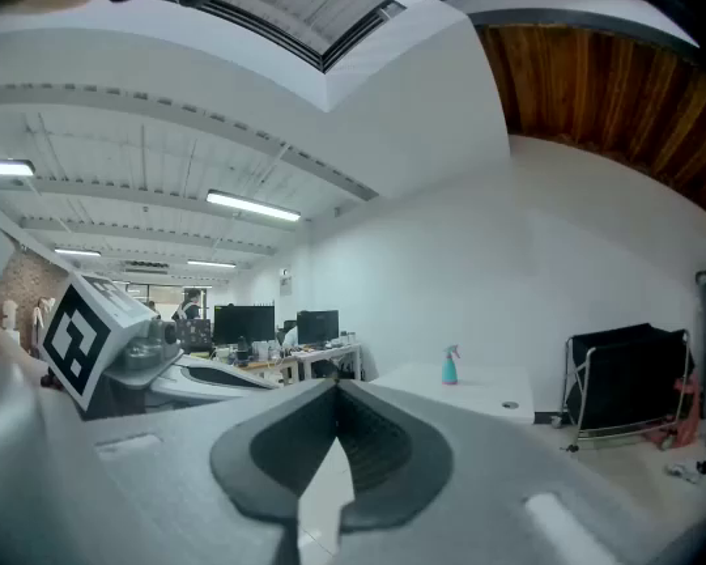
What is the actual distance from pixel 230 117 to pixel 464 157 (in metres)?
2.009

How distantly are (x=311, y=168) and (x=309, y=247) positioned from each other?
1.583 meters

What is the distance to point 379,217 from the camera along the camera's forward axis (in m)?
2.477

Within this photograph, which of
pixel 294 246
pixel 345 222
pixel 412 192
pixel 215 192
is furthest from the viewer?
pixel 294 246

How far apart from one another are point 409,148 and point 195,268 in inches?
215.69

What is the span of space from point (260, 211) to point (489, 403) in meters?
2.599

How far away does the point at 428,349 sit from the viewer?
1.957m

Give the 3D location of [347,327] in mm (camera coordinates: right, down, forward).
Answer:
(-80, 640, 2751)

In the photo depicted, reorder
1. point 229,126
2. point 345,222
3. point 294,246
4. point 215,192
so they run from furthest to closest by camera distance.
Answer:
point 294,246, point 345,222, point 215,192, point 229,126

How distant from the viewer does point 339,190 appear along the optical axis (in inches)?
92.82

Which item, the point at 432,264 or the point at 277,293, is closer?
the point at 432,264

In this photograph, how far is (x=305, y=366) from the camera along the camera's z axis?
180.2cm

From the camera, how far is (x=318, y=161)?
6.684 feet

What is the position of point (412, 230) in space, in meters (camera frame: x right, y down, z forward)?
(0.675, -0.582, 2.156)

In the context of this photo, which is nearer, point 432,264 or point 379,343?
point 432,264

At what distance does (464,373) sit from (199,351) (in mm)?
2093

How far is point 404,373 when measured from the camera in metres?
1.147

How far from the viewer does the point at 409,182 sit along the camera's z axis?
1.996 metres

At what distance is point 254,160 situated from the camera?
1833 millimetres

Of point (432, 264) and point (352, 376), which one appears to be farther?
point (352, 376)

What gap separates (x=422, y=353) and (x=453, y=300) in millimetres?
650

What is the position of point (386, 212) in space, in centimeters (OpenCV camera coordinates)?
(42.7, -88.3, 240.6)

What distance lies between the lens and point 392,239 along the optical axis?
2.329 m
